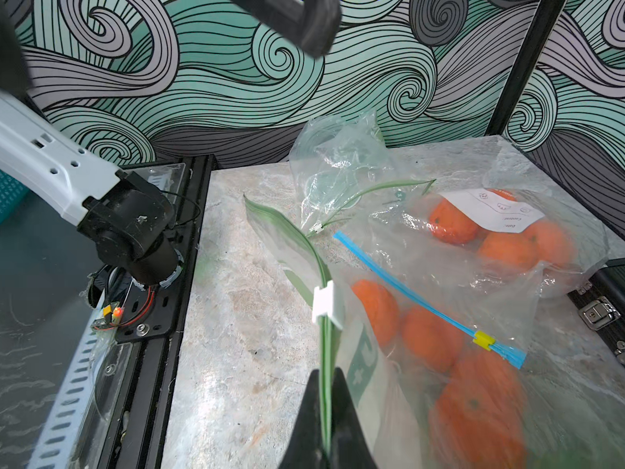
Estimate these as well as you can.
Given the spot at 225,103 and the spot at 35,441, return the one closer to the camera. The spot at 35,441.
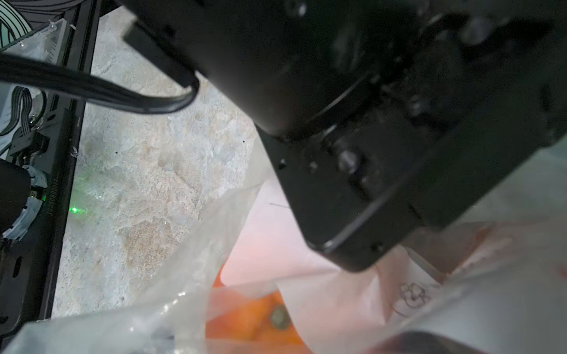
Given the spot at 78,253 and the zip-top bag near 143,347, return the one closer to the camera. The zip-top bag near 143,347.
